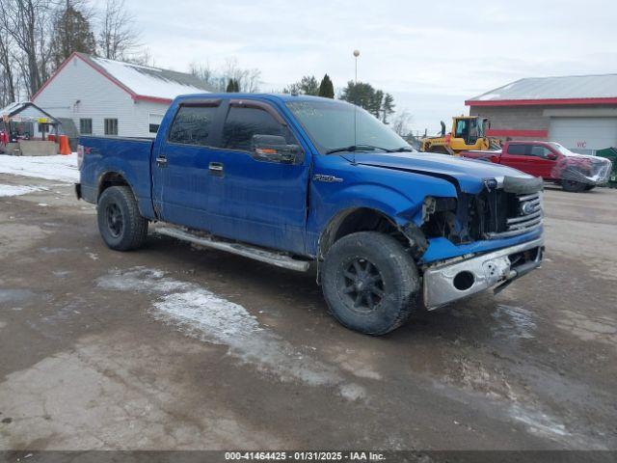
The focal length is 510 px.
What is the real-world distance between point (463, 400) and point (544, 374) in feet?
2.76

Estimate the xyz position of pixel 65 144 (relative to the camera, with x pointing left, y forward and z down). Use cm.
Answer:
(1187, 2495, -426)

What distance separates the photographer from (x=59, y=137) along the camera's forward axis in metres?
26.6

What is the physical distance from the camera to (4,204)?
10016mm

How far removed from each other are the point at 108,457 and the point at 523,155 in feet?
62.7

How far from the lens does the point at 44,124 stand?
1091 inches

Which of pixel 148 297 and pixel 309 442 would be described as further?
pixel 148 297

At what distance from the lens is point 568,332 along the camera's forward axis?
4602 mm

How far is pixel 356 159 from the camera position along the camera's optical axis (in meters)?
4.51

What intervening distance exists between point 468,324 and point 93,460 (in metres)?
3.31

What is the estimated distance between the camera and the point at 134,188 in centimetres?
633

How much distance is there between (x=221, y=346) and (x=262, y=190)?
160 centimetres

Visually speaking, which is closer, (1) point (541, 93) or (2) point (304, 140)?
(2) point (304, 140)

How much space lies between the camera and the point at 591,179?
17484 mm

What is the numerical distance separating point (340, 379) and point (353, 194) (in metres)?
1.49

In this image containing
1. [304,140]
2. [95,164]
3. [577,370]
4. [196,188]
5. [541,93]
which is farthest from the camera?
[541,93]

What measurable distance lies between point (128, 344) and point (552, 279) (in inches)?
197

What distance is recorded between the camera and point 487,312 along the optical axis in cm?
504

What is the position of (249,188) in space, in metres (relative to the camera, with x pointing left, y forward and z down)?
(0.58, 4.98, -0.42)

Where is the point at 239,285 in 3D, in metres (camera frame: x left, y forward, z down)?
(0.74, 5.50, 0.58)

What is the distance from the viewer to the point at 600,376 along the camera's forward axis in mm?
3742

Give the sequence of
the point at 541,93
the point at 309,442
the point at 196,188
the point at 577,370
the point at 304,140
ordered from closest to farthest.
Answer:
1. the point at 309,442
2. the point at 577,370
3. the point at 304,140
4. the point at 196,188
5. the point at 541,93

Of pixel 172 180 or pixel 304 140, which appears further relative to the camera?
pixel 172 180
